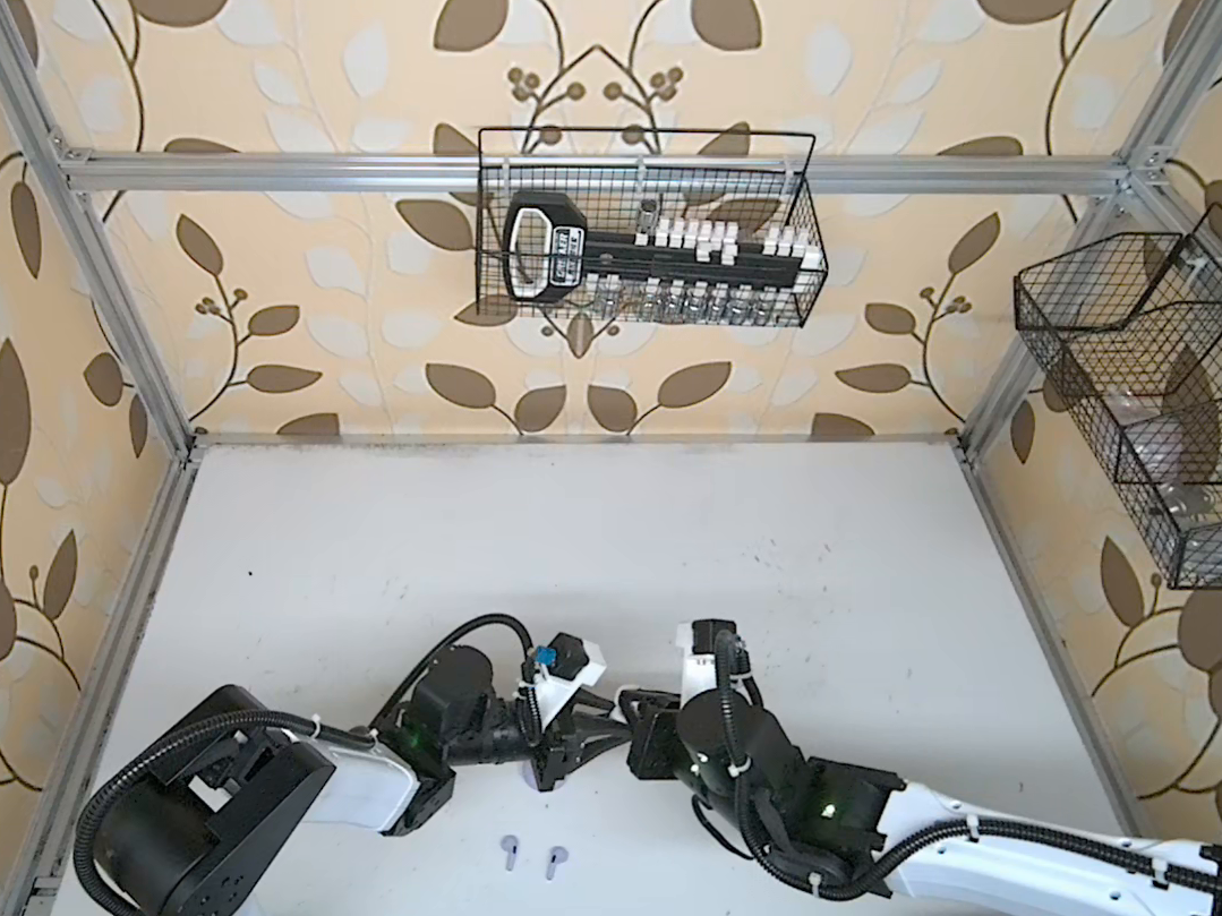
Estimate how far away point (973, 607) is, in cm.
104.3
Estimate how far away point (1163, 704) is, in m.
0.908
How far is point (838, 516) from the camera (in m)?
1.138
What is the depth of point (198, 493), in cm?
118.1
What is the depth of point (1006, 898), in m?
0.509
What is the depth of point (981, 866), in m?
0.514
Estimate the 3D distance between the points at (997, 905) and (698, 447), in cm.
78.8
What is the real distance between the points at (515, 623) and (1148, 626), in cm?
71.9
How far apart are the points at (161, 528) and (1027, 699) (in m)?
1.141
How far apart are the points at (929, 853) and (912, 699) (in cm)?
47.4
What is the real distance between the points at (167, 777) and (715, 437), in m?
0.940
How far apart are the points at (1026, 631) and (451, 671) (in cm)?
74.9
